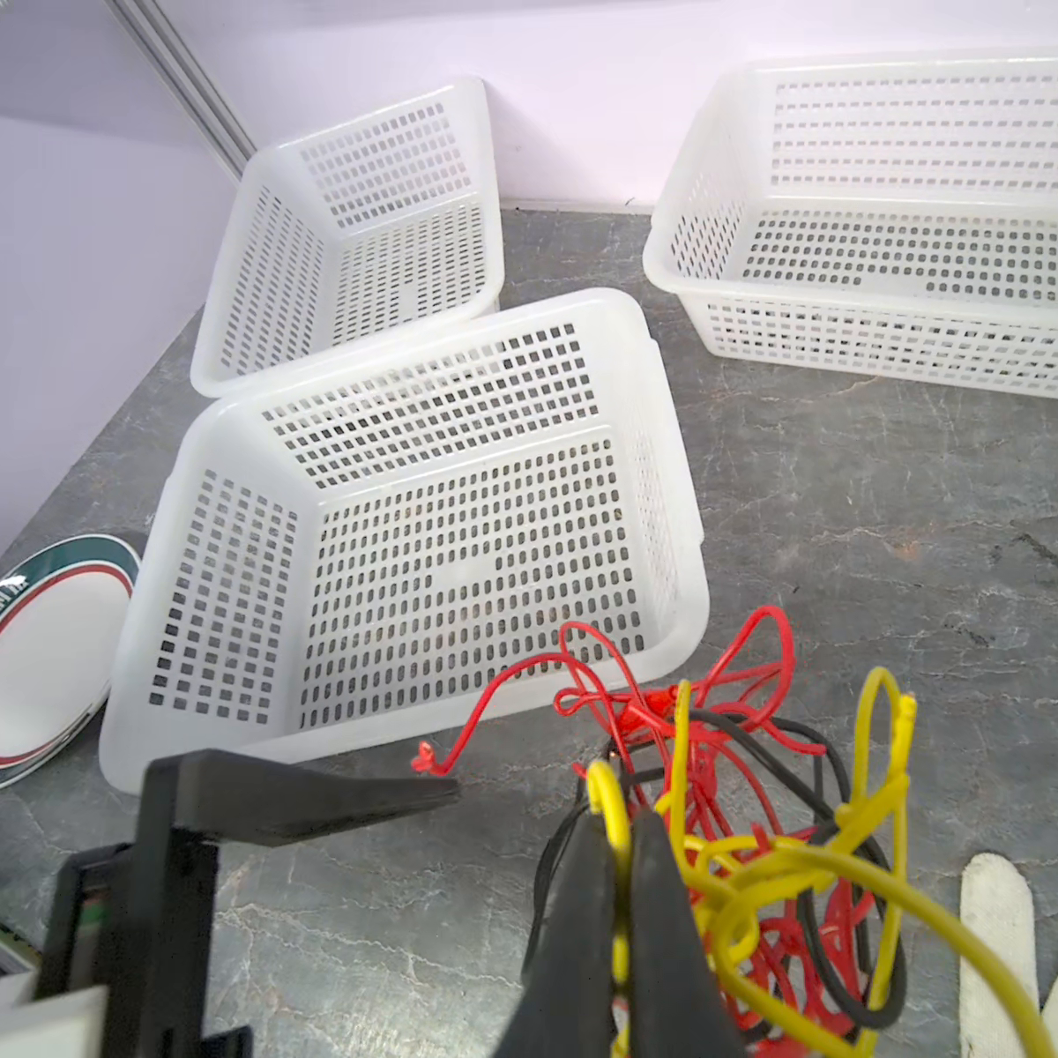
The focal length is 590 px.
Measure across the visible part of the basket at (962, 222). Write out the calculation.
Actual size: about 25.1 cm
Edge pixels: (949, 60), (952, 383)
Size in pixels = sqrt((952 - 949)^2 + (383 - 60)^2) = 323 px
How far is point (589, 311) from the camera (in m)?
0.419
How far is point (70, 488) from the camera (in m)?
0.603
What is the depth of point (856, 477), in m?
0.427
